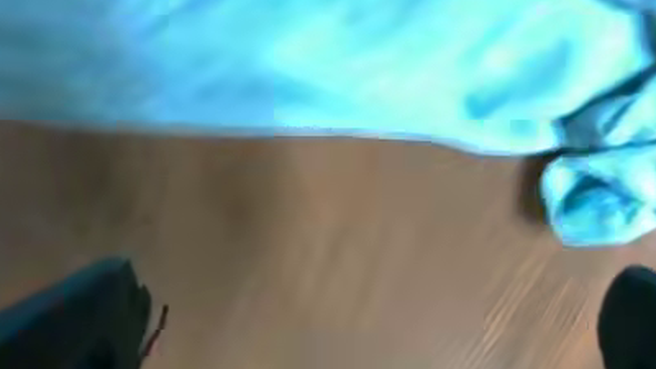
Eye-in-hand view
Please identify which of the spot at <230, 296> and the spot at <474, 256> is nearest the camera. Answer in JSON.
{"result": "spot at <474, 256>"}
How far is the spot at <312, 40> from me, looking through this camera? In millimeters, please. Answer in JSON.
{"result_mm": 216}
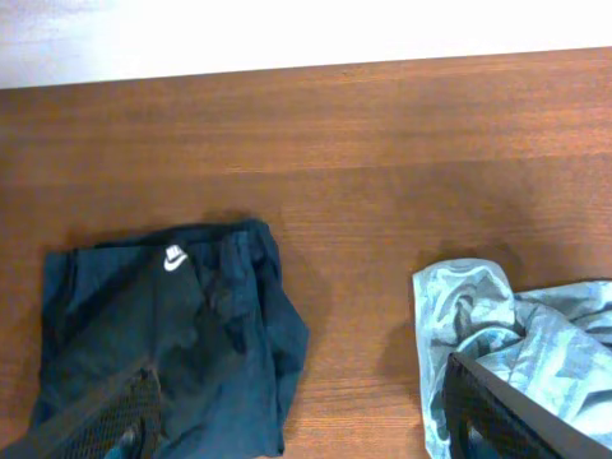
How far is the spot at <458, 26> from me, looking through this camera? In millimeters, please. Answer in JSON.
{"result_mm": 484}
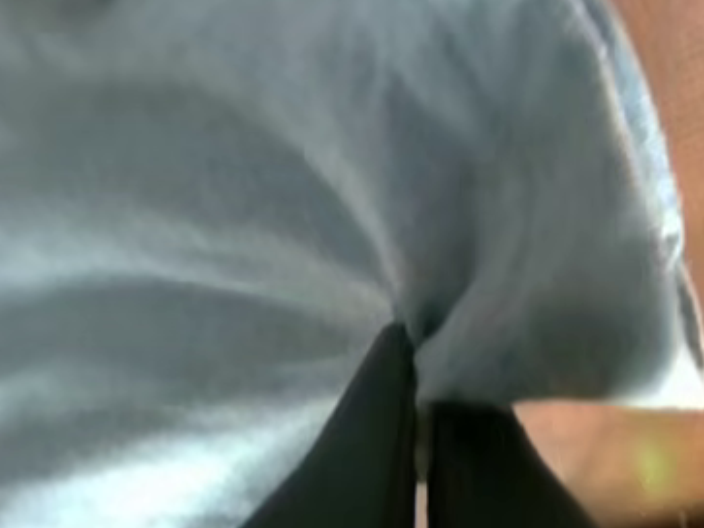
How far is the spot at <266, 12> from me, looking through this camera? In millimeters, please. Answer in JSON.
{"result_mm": 133}
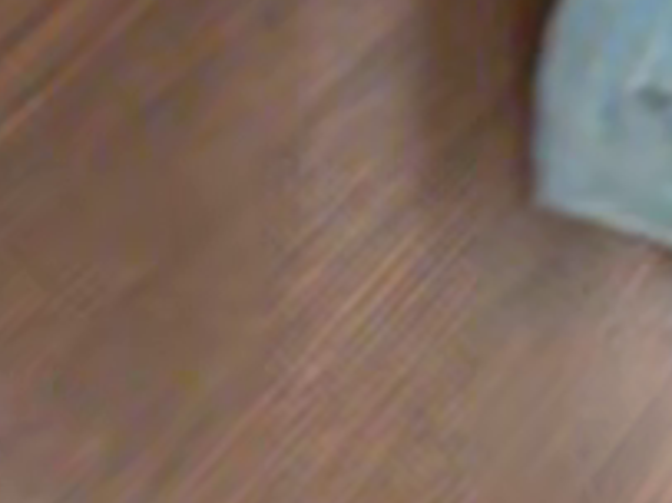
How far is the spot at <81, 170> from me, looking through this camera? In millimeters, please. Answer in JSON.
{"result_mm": 142}
